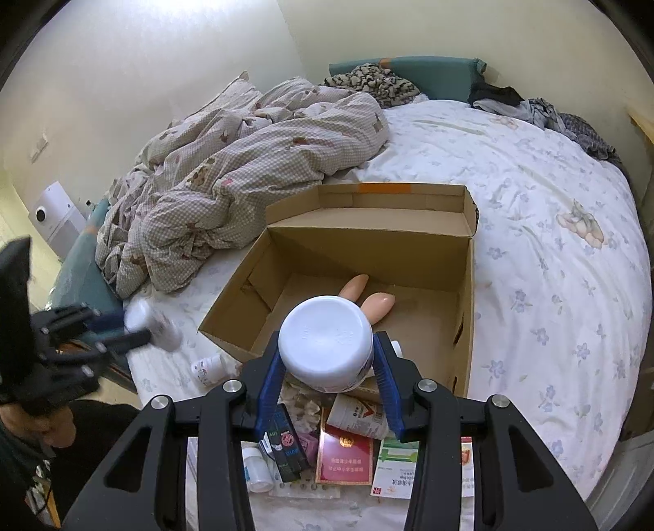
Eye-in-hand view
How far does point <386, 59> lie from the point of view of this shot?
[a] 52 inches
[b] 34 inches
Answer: b
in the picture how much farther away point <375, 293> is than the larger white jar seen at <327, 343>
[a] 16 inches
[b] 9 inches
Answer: b
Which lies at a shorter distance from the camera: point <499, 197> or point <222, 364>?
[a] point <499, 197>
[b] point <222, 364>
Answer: b
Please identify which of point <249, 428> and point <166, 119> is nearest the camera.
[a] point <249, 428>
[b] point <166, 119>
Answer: a
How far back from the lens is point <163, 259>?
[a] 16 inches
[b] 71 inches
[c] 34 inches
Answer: a
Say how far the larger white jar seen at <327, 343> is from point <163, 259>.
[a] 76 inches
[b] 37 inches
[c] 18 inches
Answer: c
